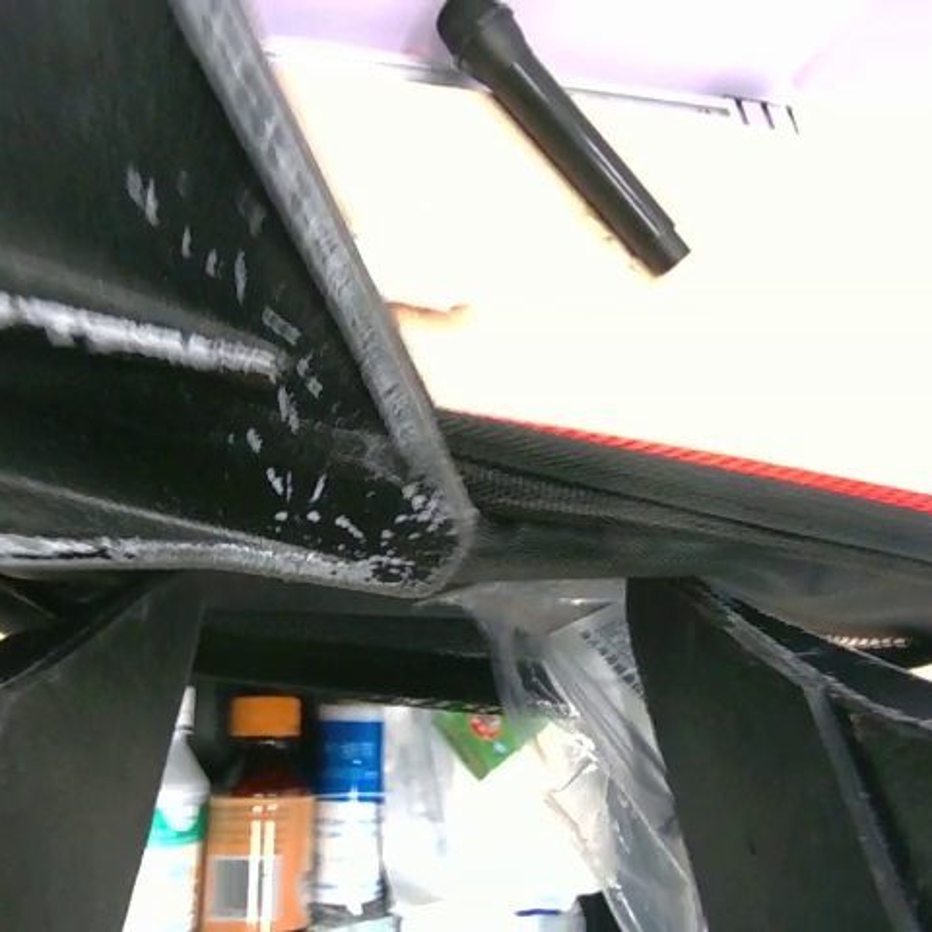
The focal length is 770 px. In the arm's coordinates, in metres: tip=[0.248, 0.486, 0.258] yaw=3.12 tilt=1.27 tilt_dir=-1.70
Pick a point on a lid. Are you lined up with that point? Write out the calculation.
Lid: pixel (259, 717)
Going straight down, the gripper lands at: (408, 569)
Gap right in the image ≈ 0.003 m
Gap up in the image ≈ -0.015 m
Image right, in the arm's axes = (cos(yaw), sin(yaw)) = (cos(3.12), sin(3.12)) = (-1.000, 0.022)
Image up, in the arm's axes = (-sin(yaw), cos(yaw)) = (-0.022, -1.000)
Move = gap right × image right + gap up × image up = 0.003 × (-1.000, 0.022) + (-0.015) × (-0.022, -1.000) = (-0.003, 0.015) m
Target = tip + move = (0.248, 0.486) + (-0.003, 0.015) = (0.245, 0.501) m
Length of the move = √((-0.003)² + 0.015²) = 0.015 m
Lined up (within 0.02 m)? 0.015 < 0.02, so yes
